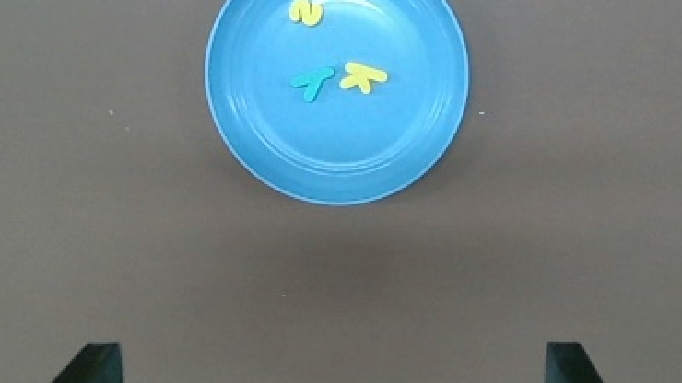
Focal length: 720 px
What translation, sideways and vertical only, points the jaws at the blue plate at column 336, row 67?
[A] left: 2.5 cm, then up: 4.5 cm [B] right: 2.5 cm, then up: 4.5 cm [C] right: 2.5 cm, then down: 4.5 cm [D] left: 2.5 cm, then down: 4.5 cm
A
In gripper-forward terms, how far away is the blue plate at column 336, row 67 from the tips?
[A] 39.2 cm [B] 68.3 cm
A
